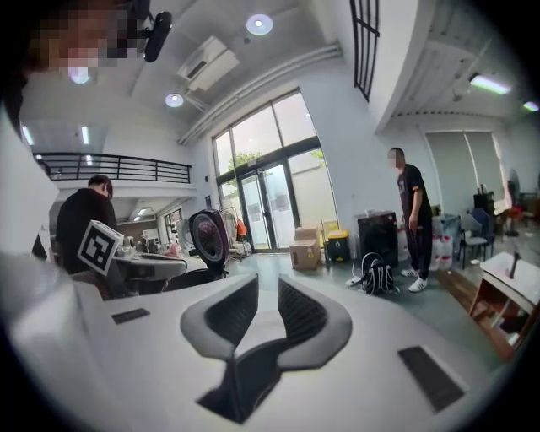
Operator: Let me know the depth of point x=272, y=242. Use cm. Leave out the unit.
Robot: 348.7
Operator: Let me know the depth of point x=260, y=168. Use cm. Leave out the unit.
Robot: 344.4
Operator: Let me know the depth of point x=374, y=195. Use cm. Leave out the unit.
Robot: 204.4
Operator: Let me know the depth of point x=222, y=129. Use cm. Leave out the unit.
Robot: 396.2
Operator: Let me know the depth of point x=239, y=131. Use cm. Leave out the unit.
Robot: 372.9
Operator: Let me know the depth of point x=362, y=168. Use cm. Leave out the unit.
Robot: 209.9
